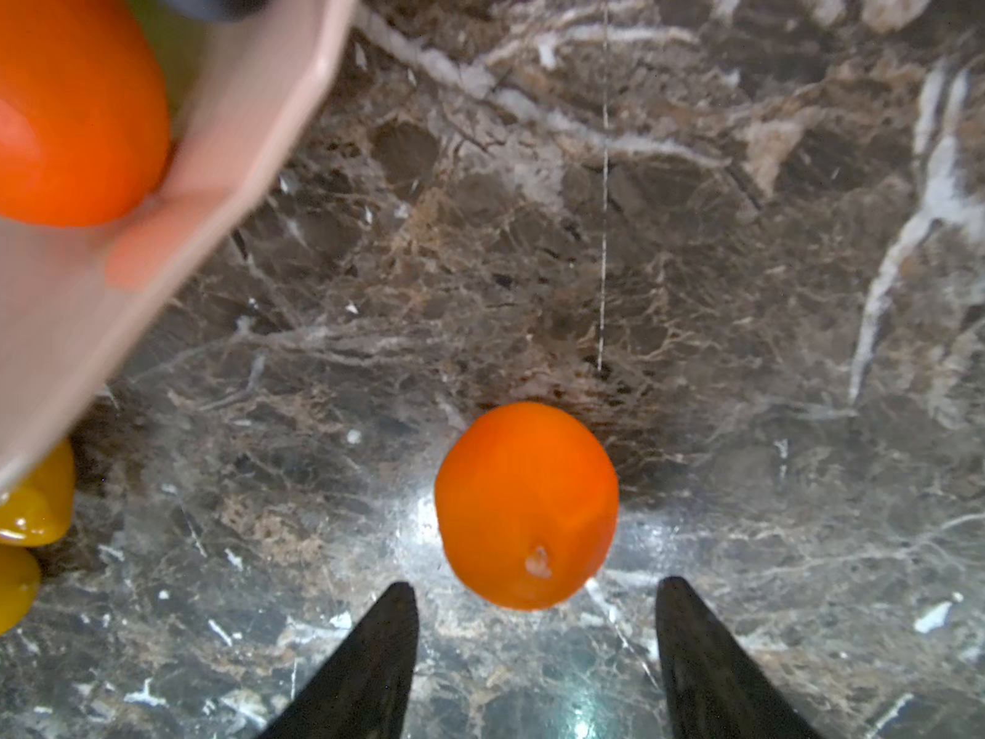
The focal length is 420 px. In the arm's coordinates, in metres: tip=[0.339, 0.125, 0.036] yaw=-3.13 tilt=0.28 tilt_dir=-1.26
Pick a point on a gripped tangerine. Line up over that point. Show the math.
Gripped tangerine: pixel (527, 491)
Spot straight below the gripper: (532, 601)
Error right in the picture ≈ -0.001 m
Error up in the picture ≈ 0.027 m
Picture right, in the arm's axes = (cos(yaw), sin(yaw)) = (cos(-3.13), sin(-3.13)) = (-1.000, -0.012)
Picture up, in the arm's axes = (-sin(yaw), cos(yaw)) = (0.012, -1.000)
Move = error right · picture right + error up · picture up = -0.001 · (-1.000, -0.012) + 0.027 · (0.012, -1.000) = (0.001, -0.027) m
Target = tip + move = (0.339, 0.125) + (0.001, -0.027) = (0.340, 0.098) m
Distance to move = √(0.001² + (-0.027)²) = 0.027 m
Lined up to begin with (within 0.02 m)? 0.027 ≥ 0.02, so no
